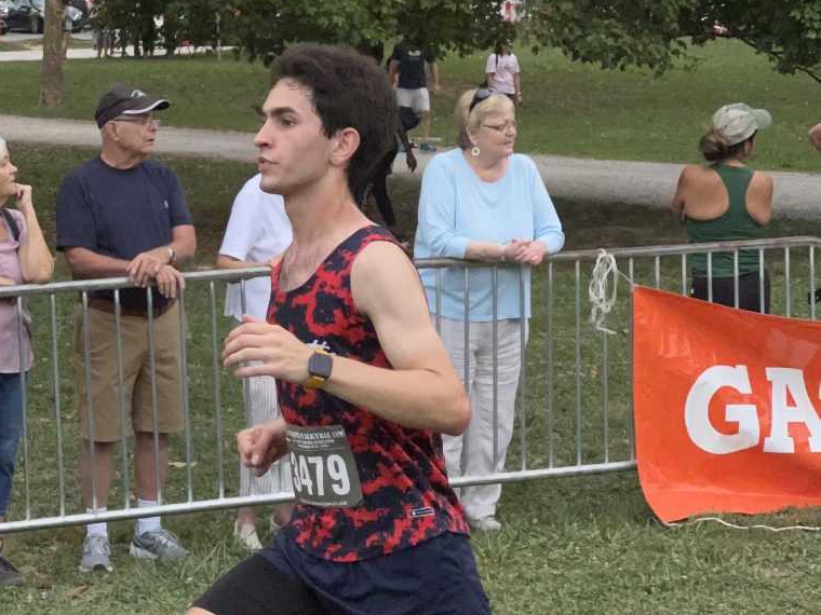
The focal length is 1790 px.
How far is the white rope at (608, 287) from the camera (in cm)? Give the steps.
Edge pixels: (614, 254), (593, 328)
Actual size ≈ 32.6 cm
Apparent size = √((614 - 593)² + (328 - 254)²) = 77 px
Distance from the camera = focal length × actual size / apparent size = 1790 × 32.6 / 77 = 757.8 cm
